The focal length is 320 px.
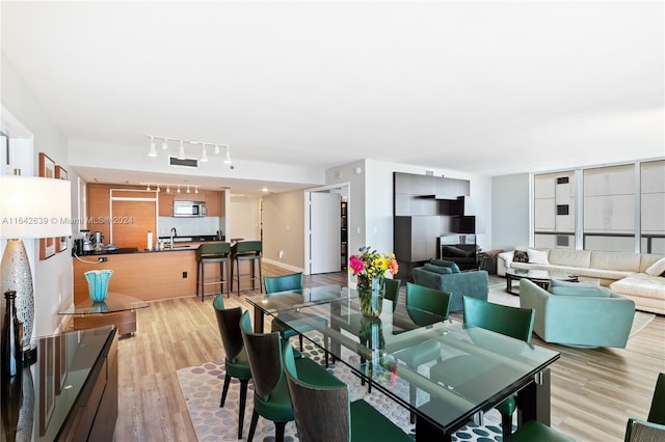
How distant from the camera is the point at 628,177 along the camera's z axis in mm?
6711

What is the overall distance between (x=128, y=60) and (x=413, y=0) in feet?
6.70

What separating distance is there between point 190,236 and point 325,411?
8.02 m

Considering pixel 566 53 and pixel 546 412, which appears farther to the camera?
pixel 566 53

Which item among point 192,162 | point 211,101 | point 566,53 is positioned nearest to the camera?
point 566,53

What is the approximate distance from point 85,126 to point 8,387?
373 centimetres

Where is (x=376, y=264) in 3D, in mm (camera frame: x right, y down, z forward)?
(328, 320, 2379)

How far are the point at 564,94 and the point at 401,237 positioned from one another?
4.03 meters

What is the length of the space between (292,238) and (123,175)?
426 cm

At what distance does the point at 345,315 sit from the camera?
8.57 feet

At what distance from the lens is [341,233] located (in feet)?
29.1

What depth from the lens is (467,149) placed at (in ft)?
18.3

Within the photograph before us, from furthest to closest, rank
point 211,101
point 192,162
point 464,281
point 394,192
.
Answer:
1. point 394,192
2. point 192,162
3. point 464,281
4. point 211,101

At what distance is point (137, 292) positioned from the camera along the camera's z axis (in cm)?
533

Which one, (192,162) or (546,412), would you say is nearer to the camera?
(546,412)

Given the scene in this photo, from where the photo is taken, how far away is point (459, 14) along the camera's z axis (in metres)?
1.83

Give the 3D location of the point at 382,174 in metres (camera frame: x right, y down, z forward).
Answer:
(1.04, -0.95, 6.61)

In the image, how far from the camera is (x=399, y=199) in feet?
22.5

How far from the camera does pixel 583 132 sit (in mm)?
4414

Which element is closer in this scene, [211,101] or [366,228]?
[211,101]

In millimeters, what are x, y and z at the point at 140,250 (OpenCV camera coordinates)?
(-3246, 501, 5422)

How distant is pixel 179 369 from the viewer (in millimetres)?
3057

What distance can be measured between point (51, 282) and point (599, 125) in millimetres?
6738
